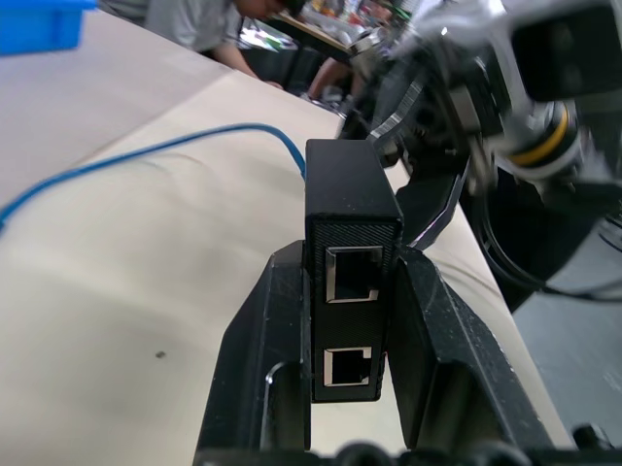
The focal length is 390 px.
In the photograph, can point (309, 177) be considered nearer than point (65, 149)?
Yes

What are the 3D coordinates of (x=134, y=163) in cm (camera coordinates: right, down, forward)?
(-14.7, -5.9, 31.8)

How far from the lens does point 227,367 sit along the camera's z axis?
0.204 ft

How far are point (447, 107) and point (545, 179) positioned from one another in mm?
196

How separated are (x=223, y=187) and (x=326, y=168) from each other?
257mm

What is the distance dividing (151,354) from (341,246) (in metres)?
0.15

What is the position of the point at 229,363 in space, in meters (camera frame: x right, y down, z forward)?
(-0.013, 0.021, 0.063)

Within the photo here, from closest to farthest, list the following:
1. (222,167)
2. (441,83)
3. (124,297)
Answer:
(441,83) → (124,297) → (222,167)

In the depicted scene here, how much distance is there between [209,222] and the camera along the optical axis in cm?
29.2

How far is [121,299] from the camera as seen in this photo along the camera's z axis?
0.21 m

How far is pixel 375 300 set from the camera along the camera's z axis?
83 millimetres

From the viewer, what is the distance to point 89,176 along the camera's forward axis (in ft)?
0.93

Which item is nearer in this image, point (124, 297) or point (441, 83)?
point (441, 83)

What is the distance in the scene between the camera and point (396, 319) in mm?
81

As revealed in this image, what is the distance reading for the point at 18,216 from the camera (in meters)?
0.23

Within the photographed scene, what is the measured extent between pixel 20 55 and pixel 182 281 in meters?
0.36

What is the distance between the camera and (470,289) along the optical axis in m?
0.36

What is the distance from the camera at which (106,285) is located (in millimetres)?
210

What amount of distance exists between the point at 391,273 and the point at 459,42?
11.9 cm

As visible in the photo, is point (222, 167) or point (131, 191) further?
point (222, 167)

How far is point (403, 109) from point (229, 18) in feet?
4.39

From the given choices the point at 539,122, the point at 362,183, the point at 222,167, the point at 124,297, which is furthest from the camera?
the point at 222,167

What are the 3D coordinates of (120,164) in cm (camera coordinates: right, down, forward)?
(-15.4, -5.7, 31.0)
